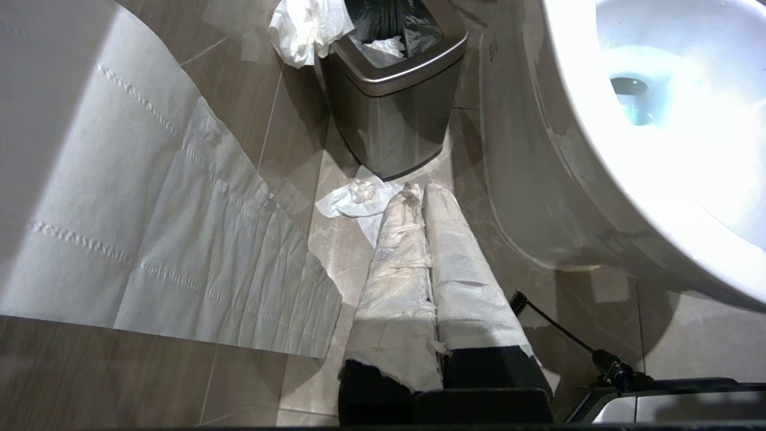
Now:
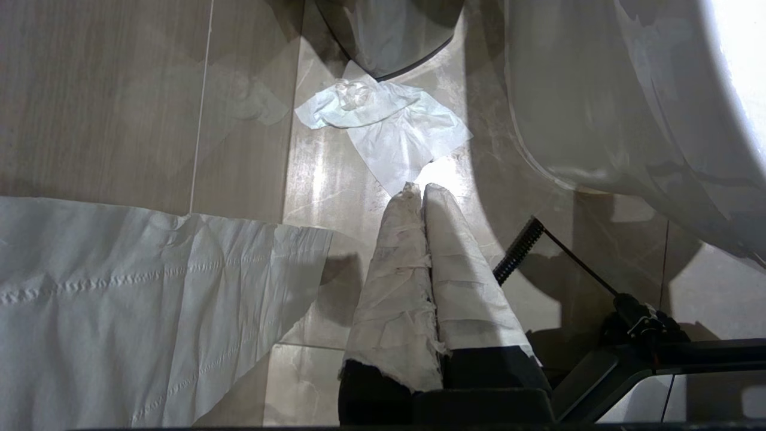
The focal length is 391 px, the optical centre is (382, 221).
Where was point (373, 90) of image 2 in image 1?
[379, 187]
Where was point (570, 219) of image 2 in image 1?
[552, 294]
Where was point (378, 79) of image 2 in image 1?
[383, 179]
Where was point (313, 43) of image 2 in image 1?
[333, 154]
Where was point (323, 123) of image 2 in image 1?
[338, 213]
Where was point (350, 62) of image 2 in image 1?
[362, 166]
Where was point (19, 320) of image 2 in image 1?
[219, 196]
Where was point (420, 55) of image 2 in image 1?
[415, 163]
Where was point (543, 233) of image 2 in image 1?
[527, 305]
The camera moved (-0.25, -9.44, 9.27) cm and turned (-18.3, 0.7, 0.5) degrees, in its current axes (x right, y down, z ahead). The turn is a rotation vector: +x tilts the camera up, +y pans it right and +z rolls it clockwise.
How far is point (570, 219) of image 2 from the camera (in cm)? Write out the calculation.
Match in image 1: (552, 294)
Lens distortion: small
Without the rotation = (552, 294) rotated by (18.3, -0.7, -0.5) degrees = (545, 166)
Shift in y = 166 − 219 = -53 px
Pixels from centre = 166 − 221 = -55 px
Depth = (focal length × move down − pixels from centre × move ahead) / shift = (391 × (-9.44) − (-55) × 9.27) / (-53) = (-3691.04 − (-509.85)) / (-53) = -3181.19 / (-53) = 60.0 cm
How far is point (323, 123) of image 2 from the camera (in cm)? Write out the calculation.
Match in image 1: (338, 213)
Lens distortion: small
Without the rotation = (338, 213) rotated by (18.3, -0.7, -0.5) degrees = (330, 83)
Shift in y = 83 − 123 = -40 px
Pixels from centre = 83 − 221 = -138 px
Depth = (focal length × move down − pixels from centre × move ahead) / shift = (391 × (-9.44) − (-138) × 9.27) / (-40) = (-3691.04 − (-1279.26)) / (-40) = -2411.78 / (-40) = 60.3 cm
